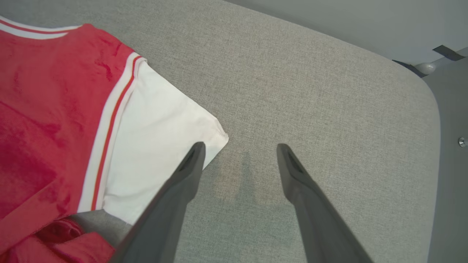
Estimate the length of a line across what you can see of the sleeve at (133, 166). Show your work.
Actual size ~ 13.5 cm
Endpoints: (103, 204), (188, 97)
Size in pixels = sqrt((188 - 103)**2 + (204 - 97)**2) = 137 px
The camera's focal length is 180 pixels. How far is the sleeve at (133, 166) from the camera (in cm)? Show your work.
Depth = focal length * actual size / size in pixels = 180 * 13.5 / 137 = 17.7 cm
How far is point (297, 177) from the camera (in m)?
0.082
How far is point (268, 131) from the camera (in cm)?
20.2
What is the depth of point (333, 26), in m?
0.386
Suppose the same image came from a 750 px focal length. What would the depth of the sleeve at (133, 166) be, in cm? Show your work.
Depth = focal length * actual size / size in pixels = 750 * 13.5 / 137 = 73.9 cm
